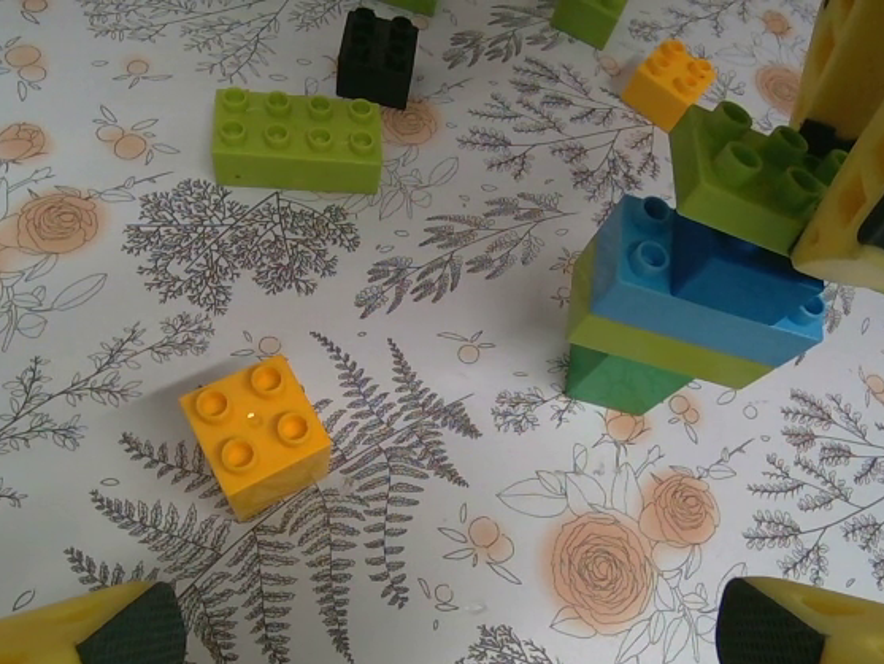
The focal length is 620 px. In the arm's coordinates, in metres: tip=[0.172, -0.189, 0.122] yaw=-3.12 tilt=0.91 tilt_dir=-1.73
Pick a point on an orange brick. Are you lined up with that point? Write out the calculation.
Orange brick: at (670, 80)
Spot straight below the gripper: (373, 640)
Gap right in the picture ≈ 0.132 m
Gap up in the picture ≈ 0.244 m
Picture right, in the arm's axes = (cos(yaw), sin(yaw)) = (cos(-3.12), sin(-3.12)) = (-1.000, -0.022)
Picture up, in the arm's axes = (-sin(yaw), cos(yaw)) = (0.022, -1.000)
Move = gap right × picture right + gap up × picture up = 0.132 × (-1.000, -0.022) + 0.244 × (0.022, -1.000) = (-0.127, -0.247) m
Target = tip + move = (0.172, -0.189) + (-0.127, -0.247) = (0.045, -0.436) m
Length of the move = √((-0.127)² + (-0.247)²) = 0.278 m
Lined up (within 0.02 m)? 0.278 ≥ 0.02, so no
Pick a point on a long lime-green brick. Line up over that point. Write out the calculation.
Long lime-green brick: at (278, 138)
Spot straight below the gripper: (373, 640)
Gap right in the picture ≈ -0.043 m
Gap up in the picture ≈ 0.172 m
Picture right, in the arm's axes = (cos(yaw), sin(yaw)) = (cos(-3.12), sin(-3.12)) = (-1.000, -0.022)
Picture up, in the arm's axes = (-sin(yaw), cos(yaw)) = (0.022, -1.000)
Move = gap right × picture right + gap up × picture up = -0.043 × (-1.000, -0.022) + 0.172 × (0.022, -1.000) = (0.047, -0.171) m
Target = tip + move = (0.172, -0.189) + (0.047, -0.171) = (0.219, -0.360) m
Length of the move = √(0.047² + (-0.171)²) = 0.177 m
Lined up already (within 0.02 m)? 0.177 ≥ 0.02, so no
